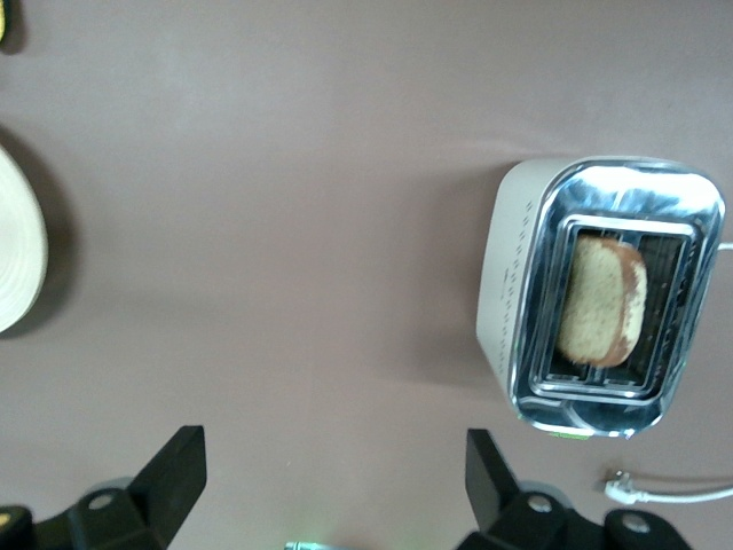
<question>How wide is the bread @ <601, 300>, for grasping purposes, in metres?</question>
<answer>0.066</answer>
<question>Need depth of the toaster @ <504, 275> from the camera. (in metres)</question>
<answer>0.438</answer>
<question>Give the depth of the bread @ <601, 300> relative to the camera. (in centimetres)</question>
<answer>35.3</answer>
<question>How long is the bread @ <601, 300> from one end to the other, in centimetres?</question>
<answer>10.4</answer>
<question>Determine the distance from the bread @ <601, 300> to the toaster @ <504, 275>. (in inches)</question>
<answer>4.0</answer>
